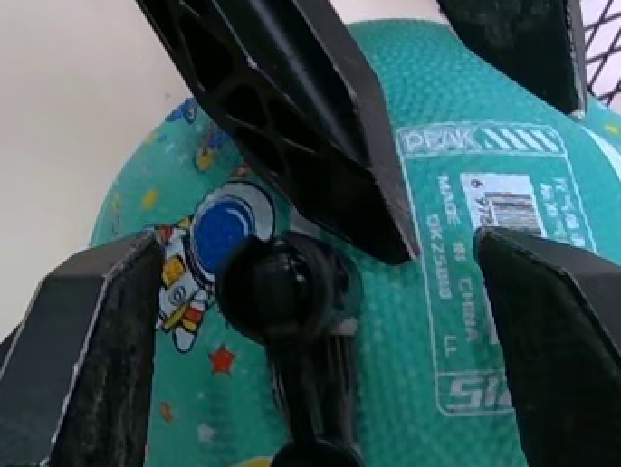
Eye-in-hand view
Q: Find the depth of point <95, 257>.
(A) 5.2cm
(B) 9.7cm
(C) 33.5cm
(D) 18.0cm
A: (B)
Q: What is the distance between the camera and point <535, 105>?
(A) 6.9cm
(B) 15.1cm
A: (B)
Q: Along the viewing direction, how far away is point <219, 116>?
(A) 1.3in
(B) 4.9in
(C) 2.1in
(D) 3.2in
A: (B)
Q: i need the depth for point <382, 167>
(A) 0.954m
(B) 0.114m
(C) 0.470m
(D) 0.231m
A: (B)
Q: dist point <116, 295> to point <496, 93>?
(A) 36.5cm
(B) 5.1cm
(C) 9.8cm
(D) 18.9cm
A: (C)
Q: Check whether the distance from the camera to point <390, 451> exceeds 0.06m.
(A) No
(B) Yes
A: (B)
